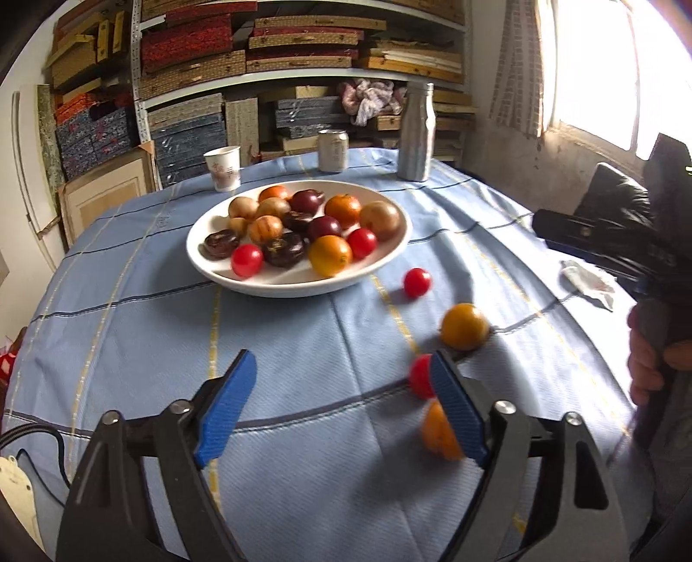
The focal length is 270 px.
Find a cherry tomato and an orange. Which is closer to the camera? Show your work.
Cherry tomato: at (361, 241), depth ≈ 26.2 cm
Orange: at (465, 328), depth ≈ 18.2 cm
Depths: 18.2 < 26.2
Closer to the camera: orange
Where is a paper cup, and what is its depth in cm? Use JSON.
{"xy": [222, 161], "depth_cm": 42.9}
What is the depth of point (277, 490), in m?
0.118
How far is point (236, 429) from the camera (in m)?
0.147
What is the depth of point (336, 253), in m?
0.229
